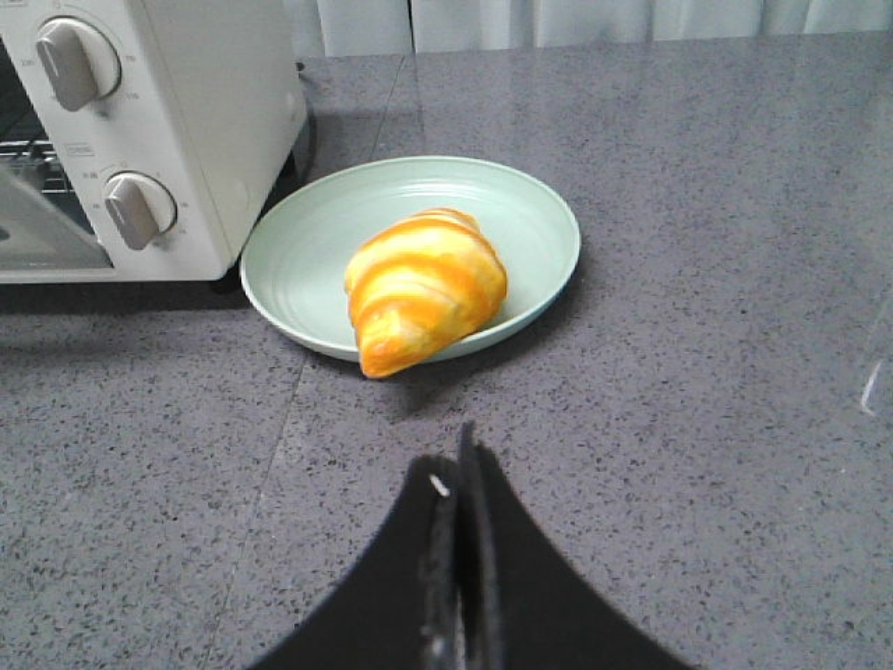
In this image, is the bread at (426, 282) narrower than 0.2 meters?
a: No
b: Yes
b
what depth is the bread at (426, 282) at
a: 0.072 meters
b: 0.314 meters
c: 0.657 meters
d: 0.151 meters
b
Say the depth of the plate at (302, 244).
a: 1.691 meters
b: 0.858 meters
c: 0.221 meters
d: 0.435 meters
d
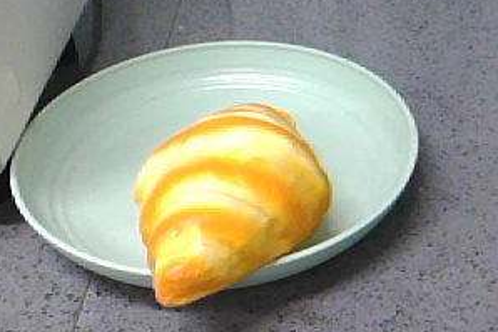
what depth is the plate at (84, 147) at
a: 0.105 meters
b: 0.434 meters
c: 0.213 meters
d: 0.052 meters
b
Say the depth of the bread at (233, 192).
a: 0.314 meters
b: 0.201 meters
a
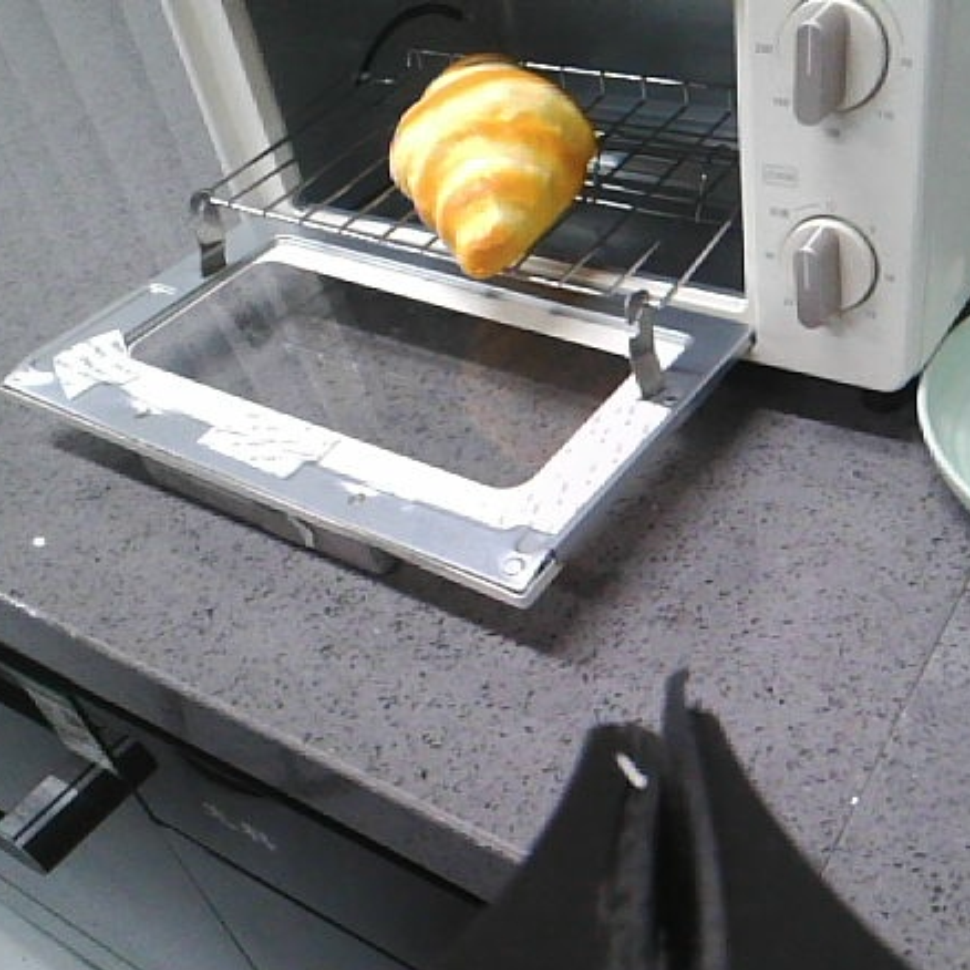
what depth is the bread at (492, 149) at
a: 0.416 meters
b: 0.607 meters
a
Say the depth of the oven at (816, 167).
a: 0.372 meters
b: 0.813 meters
a
